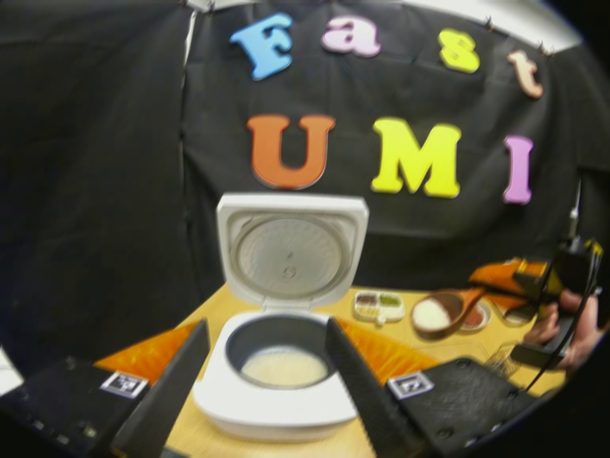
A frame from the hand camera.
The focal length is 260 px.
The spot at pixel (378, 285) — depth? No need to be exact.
I'd say 94 cm.
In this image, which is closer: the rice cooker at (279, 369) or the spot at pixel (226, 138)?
It looks like the rice cooker at (279, 369) is nearer.
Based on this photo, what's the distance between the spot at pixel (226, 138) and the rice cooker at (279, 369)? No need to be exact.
About 84 cm.
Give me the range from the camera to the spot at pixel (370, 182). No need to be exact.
The depth is 84 cm.
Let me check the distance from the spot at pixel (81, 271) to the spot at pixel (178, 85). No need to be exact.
About 82 cm, straight-line.
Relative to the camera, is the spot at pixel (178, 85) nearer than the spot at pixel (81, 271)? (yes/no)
no
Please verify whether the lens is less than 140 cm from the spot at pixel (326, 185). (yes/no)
yes
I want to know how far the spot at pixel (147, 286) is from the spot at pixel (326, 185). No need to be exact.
About 77 cm apart.
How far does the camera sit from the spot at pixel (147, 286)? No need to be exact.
The depth is 77 cm.
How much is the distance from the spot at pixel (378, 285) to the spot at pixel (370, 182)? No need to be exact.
They're about 44 cm apart.
